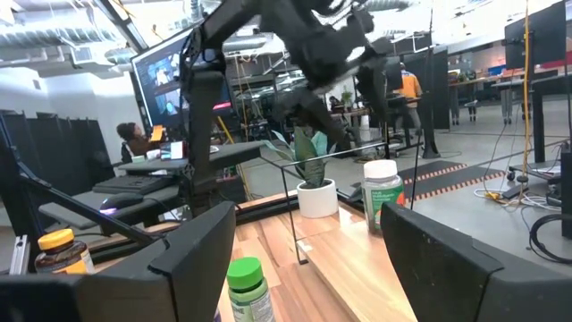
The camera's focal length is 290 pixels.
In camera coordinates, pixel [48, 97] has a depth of 13.0ft.
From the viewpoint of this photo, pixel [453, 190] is 9.4ft away.
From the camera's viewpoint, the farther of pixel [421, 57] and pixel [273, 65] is pixel [273, 65].
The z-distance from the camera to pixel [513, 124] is 13.7ft.
